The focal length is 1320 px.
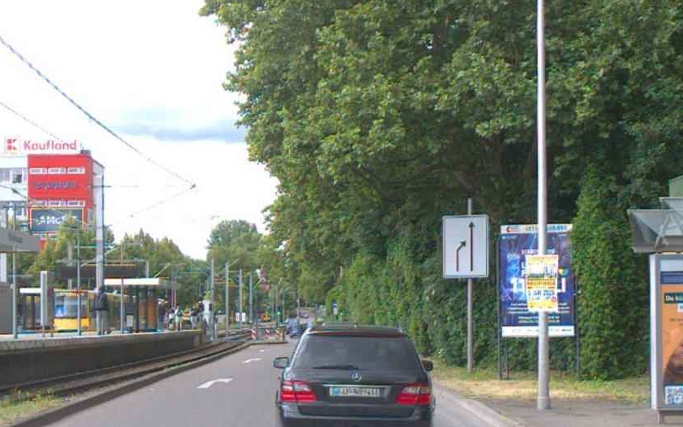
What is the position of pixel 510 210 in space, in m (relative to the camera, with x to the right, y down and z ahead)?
(4.83, -0.06, 38.28)

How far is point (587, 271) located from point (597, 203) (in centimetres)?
169

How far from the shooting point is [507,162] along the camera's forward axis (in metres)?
40.4

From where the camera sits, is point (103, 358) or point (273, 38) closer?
point (273, 38)

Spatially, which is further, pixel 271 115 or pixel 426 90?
pixel 271 115

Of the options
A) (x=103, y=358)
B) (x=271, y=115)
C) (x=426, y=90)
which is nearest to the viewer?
(x=426, y=90)

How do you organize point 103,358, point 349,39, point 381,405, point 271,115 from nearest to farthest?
point 381,405 < point 349,39 < point 271,115 < point 103,358

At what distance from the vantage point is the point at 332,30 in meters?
36.0

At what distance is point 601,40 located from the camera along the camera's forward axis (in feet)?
107

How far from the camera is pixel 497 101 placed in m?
32.4

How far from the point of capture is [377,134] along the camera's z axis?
3286 centimetres

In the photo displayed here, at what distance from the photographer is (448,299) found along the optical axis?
3994 centimetres

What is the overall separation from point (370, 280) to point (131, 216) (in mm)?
16198

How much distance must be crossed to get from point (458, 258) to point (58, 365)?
13066 millimetres

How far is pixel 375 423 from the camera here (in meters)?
13.5

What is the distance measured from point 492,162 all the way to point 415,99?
5.66m

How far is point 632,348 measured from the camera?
109 ft

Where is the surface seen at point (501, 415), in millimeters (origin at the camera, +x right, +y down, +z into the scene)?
(2428, 2917, 20017)

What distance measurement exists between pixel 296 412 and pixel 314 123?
2278 centimetres

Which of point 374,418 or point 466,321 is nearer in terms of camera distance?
point 374,418

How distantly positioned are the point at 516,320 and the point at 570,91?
550 centimetres

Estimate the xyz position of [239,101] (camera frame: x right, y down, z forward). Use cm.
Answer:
(-316, -329, 4102)

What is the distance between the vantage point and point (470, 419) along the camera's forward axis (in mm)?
21295
